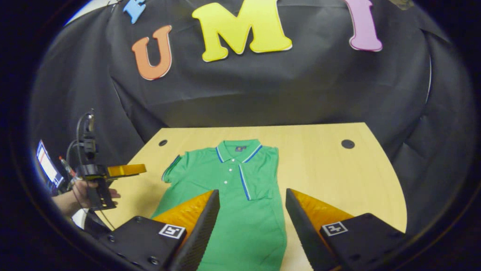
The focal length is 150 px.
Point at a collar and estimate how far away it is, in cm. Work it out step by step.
Position in the image: (252, 143)
Edges: (216, 152), (258, 150)
Apparent size = √((258 − 216)² + (152 − 150)²) = 42 px
Physical size ≈ 16.2 cm
Depth = focal length × physical size ÷ apparent size = 150 × 16.2 ÷ 42 = 57.9 cm
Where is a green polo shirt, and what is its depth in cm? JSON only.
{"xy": [231, 168], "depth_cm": 48.3}
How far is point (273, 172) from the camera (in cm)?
43.0
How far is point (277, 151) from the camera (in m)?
0.49
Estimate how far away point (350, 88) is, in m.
0.46
